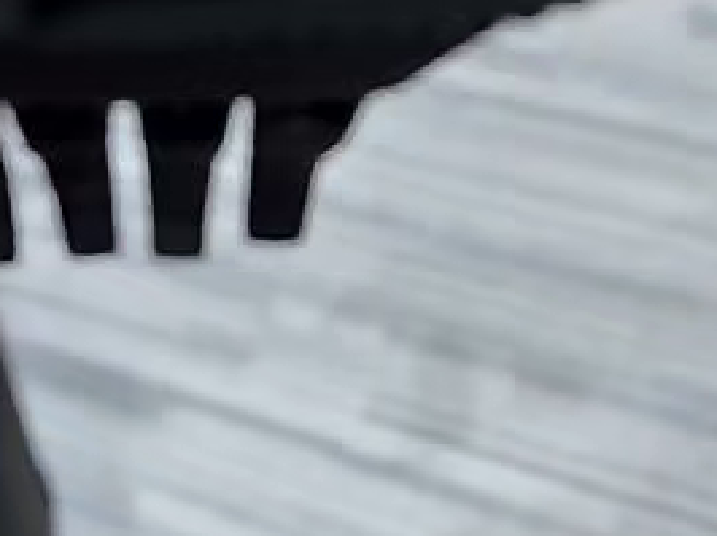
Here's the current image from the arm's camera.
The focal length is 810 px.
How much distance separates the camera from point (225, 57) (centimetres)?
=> 7.2 centimetres.
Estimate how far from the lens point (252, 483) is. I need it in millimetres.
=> 661 millimetres.
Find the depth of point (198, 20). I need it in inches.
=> 2.6 inches.
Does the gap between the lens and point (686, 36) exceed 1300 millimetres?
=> No.
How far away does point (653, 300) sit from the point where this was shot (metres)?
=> 0.732 metres.
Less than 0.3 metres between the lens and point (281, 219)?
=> Yes.
